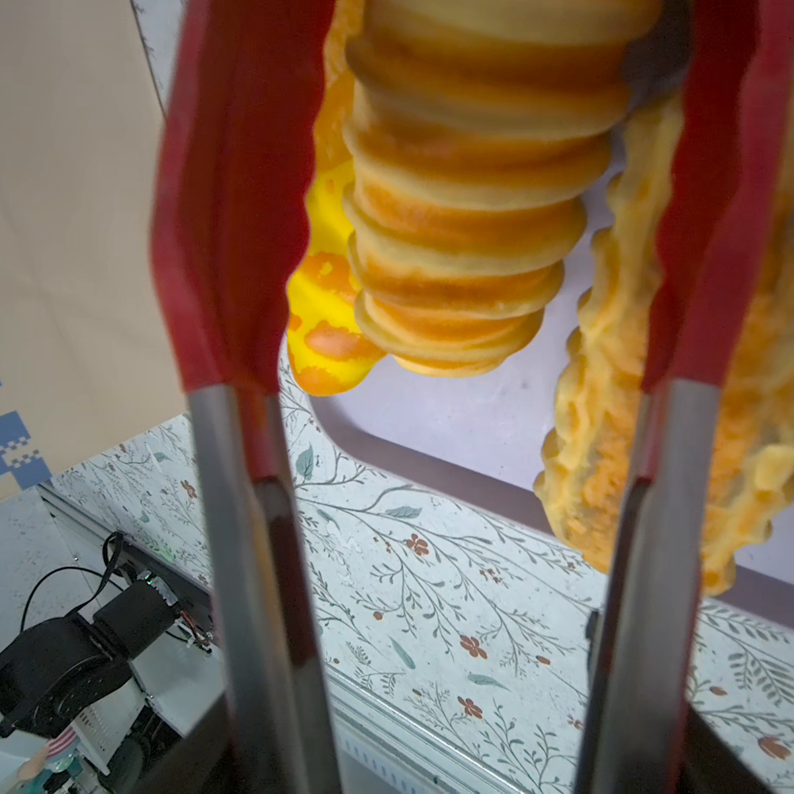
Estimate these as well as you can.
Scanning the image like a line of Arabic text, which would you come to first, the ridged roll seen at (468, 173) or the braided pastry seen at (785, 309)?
The braided pastry.

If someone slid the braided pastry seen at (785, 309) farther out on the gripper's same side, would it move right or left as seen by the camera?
Right.

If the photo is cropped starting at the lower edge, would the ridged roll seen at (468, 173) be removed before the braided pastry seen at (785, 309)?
No.

